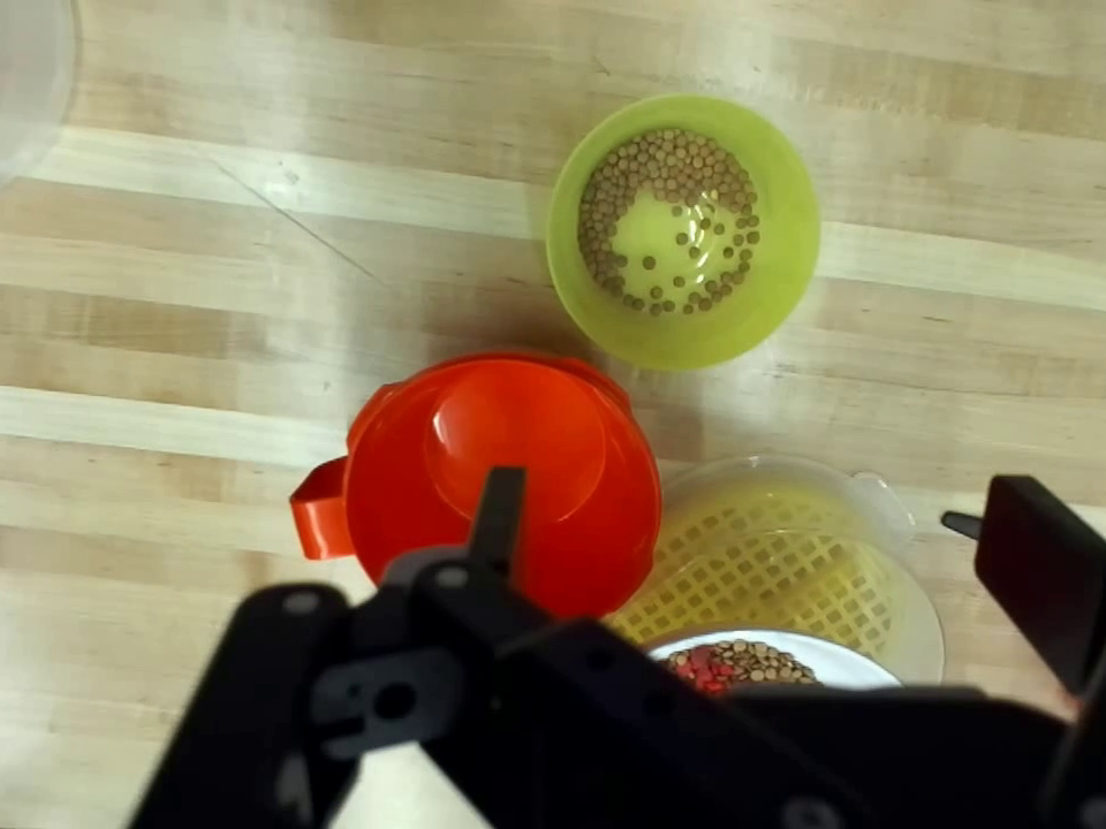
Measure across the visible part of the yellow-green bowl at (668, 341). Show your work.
Actual span ≈ 11.9 cm
Edges: (682, 96), (682, 370)
Span in the image = 370 − 96 = 274 px
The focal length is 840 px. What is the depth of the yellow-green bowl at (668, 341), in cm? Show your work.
Distance from the camera = focal length × actual span / span in the image = 840 × 11.9 / 274 = 36.5 cm
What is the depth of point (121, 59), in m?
0.38
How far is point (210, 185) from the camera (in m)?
0.40
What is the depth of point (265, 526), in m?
0.46
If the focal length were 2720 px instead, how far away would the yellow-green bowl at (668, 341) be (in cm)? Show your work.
Distance from the camera = focal length × actual span / span in the image = 2720 × 11.9 / 274 = 118.1 cm
